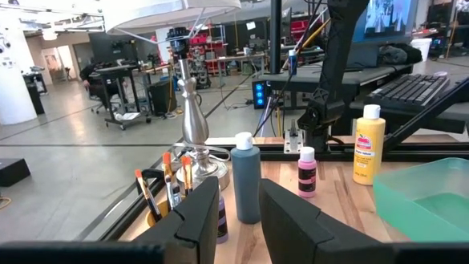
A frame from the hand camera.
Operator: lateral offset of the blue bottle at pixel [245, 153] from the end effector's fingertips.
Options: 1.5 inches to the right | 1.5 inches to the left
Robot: 1.5 inches to the right
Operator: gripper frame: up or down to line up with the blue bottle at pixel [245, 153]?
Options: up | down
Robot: down
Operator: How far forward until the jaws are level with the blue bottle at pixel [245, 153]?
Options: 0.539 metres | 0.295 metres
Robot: 0.295 metres
